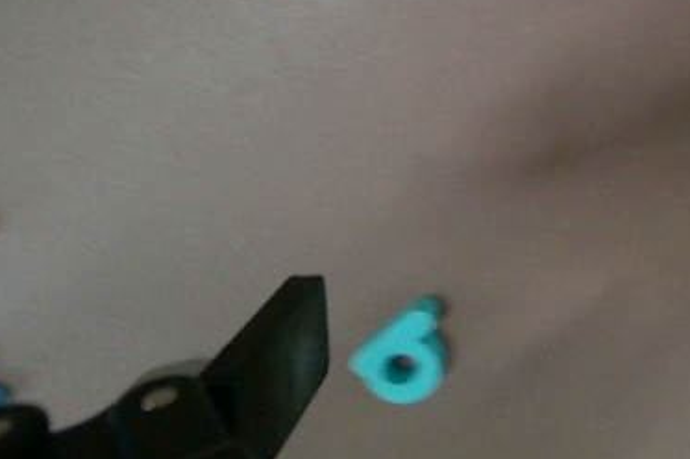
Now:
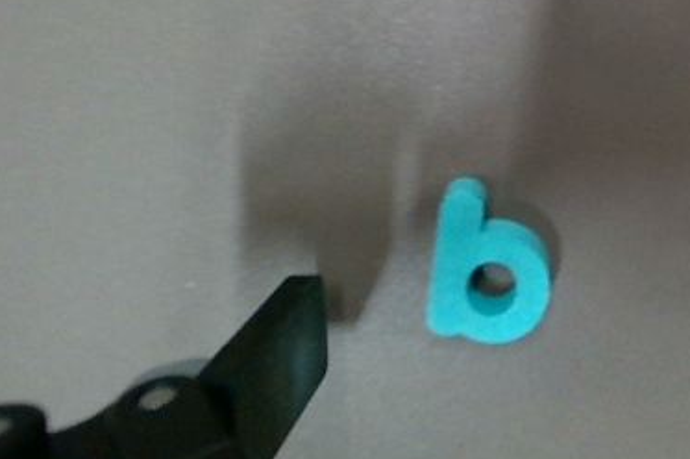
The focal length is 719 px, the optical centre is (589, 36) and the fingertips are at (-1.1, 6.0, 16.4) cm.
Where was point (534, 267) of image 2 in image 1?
[432, 361]
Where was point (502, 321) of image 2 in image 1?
[405, 388]
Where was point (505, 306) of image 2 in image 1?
[409, 379]
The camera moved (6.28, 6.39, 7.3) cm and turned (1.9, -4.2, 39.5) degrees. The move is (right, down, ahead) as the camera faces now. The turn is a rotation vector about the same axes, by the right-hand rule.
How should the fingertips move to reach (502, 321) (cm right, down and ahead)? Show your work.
Match in image 1: (405, 388)
Lens distortion: small
With the camera's turn undone = (405, 388) rotated by (-1.9, 4.2, -39.5) degrees = (729, 435)
Parallax in x = 729 - 502 = 227 px
Pixels from centre = 729 - 589 = 140 px
Depth = (focal length * move right - pixels from centre * move ahead) / parallax = (719 * 6.28 - 140 * 7.3) / 227 = (4515.32 - 1022) / 227 = 3493.32 / 227 = 15.4 cm
Right of the camera = (x - centre x) * depth / focal length = (502 - 589) * 15.4 / 719 = -1.9 cm
Down from the camera = (y - centre y) * depth / focal length = (321 - 36) * 15.4 / 719 = 6.1 cm
Offset = (right, down, depth) - fingertips = (-1.9, 6.1, 15.4) - (-1.1, 6.0, 16.4) = (-0.8, 0.1, -1.0) cm
Between the fingers? yes
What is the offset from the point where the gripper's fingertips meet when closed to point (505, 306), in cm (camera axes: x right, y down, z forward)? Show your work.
Match in image 1: (409, 379)
Lens distortion: small
With the camera's turn undone = (409, 379) rotated by (-1.9, 4.2, -39.5) degrees = (727, 426)
Parallax in x = 727 - 505 = 222 px
Pixels from centre = 727 - 589 = 138 px
Depth = (focal length * move right - pixels from centre * move ahead) / parallax = (719 * 6.28 - 138 * 7.3) / 222 = (4515.32 - 1007.4) / 222 = 3507.92 / 222 = 15.8 cm
Right of the camera = (x - centre x) * depth / focal length = (505 - 589) * 15.8 / 719 = -1.8 cm
Down from the camera = (y - centre y) * depth / focal length = (306 - 36) * 15.8 / 719 = 5.9 cm
Offset = (right, down, depth) - fingertips = (-1.8, 5.9, 15.8) - (-1.1, 6.0, 16.4) = (-0.7, -0.1, -0.6) cm
Between the fingers? yes
